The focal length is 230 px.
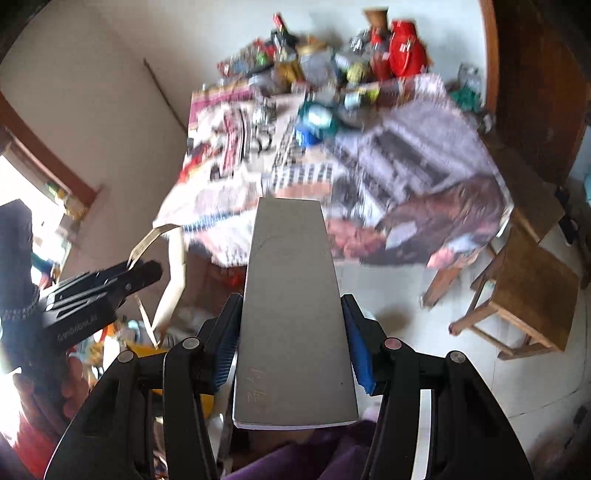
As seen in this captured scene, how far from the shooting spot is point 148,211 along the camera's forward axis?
35.39 inches

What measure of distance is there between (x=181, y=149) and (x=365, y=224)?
110.9 cm

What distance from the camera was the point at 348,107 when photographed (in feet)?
1.429

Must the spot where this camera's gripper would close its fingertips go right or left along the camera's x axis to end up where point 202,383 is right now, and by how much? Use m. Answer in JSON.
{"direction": "left", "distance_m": 0.029}

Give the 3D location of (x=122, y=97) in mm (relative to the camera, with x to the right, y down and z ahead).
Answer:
(-767, -680, 670)

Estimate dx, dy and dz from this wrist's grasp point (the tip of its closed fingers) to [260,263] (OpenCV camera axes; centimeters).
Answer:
(-1.7, -2.6, -0.3)

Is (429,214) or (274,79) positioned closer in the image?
(429,214)

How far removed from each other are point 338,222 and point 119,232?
0.888 meters

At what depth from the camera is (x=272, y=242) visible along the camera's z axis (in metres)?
0.139

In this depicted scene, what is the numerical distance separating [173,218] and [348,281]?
784mm

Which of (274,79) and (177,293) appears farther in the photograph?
(274,79)

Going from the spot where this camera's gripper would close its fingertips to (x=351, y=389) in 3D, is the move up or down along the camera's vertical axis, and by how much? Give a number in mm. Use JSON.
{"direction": "down", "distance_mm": 23}

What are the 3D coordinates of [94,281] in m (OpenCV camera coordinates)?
(-0.173, 0.033, 0.146)

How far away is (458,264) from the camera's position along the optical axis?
365 millimetres

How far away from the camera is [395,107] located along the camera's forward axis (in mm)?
402

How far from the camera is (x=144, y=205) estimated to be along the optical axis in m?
0.877

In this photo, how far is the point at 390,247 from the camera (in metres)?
0.372

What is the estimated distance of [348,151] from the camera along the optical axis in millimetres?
378

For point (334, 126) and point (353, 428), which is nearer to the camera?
point (334, 126)

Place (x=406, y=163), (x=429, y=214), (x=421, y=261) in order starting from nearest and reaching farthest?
1. (x=429, y=214)
2. (x=406, y=163)
3. (x=421, y=261)

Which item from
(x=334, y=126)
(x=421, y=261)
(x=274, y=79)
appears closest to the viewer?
(x=334, y=126)

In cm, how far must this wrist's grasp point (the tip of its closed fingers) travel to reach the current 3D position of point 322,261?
3.2

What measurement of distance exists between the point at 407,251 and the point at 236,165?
16.04 inches

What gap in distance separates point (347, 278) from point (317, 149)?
0.723 metres

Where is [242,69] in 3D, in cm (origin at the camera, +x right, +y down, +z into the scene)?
(-19.3, -73.0, 73.2)

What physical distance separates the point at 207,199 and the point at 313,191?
251 millimetres

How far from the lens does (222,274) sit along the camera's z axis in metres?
1.077
